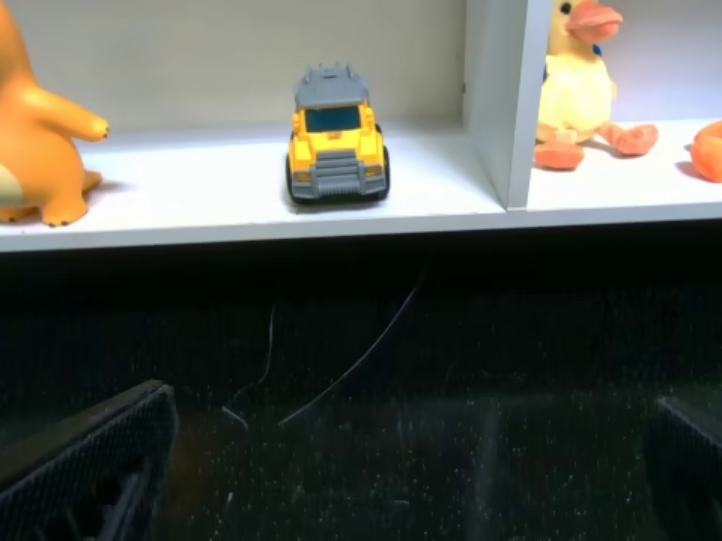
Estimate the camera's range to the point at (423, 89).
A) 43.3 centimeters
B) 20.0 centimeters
A
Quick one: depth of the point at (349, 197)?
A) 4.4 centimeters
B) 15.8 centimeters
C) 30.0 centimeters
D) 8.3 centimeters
C
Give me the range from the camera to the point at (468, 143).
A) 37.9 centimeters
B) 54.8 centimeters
A
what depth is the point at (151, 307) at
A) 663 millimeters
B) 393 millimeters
B
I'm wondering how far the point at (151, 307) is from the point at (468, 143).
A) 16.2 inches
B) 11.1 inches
B
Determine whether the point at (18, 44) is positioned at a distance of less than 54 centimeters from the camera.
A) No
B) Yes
B
